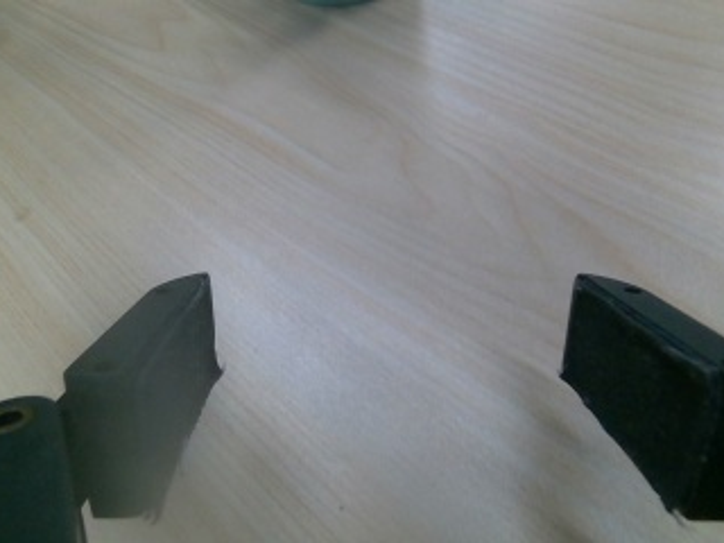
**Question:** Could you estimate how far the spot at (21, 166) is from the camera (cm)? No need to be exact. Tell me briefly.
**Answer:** The z-distance from the camera to the spot at (21, 166) is 18 cm.

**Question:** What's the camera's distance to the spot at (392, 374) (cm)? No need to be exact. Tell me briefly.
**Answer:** From the lens, the spot at (392, 374) is about 12 cm away.

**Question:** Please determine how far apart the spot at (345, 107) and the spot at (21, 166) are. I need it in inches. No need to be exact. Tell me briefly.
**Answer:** Going straight from the spot at (345, 107) to the spot at (21, 166) covers 5 in.

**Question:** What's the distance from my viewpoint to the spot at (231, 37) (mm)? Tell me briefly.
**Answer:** From the lens, the spot at (231, 37) is about 210 mm away.

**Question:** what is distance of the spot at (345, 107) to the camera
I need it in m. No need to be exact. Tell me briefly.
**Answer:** The range from the camera to the spot at (345, 107) is 0.18 m.

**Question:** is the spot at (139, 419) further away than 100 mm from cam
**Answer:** No

